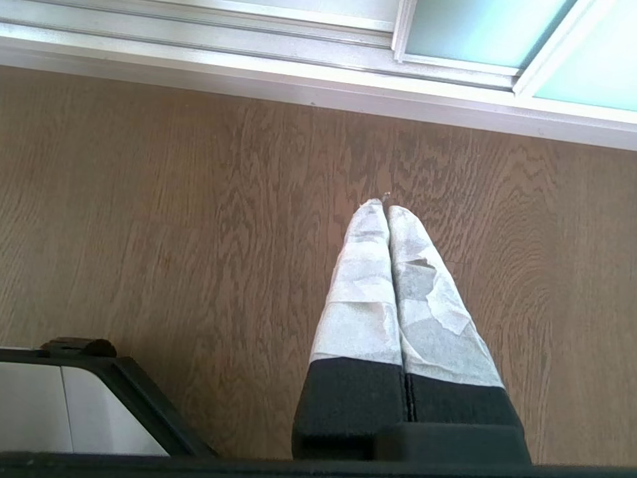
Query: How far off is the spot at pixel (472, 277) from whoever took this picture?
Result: 64.6 cm
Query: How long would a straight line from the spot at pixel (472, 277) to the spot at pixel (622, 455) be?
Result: 34.8 cm
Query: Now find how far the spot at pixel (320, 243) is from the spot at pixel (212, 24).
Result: 36.6 cm
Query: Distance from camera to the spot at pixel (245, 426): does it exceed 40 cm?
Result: yes
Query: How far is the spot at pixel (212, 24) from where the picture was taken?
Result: 65.0 cm
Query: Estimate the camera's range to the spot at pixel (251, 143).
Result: 69.0 cm
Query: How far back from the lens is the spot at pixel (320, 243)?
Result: 66.0 cm
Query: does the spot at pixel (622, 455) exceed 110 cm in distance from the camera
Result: no
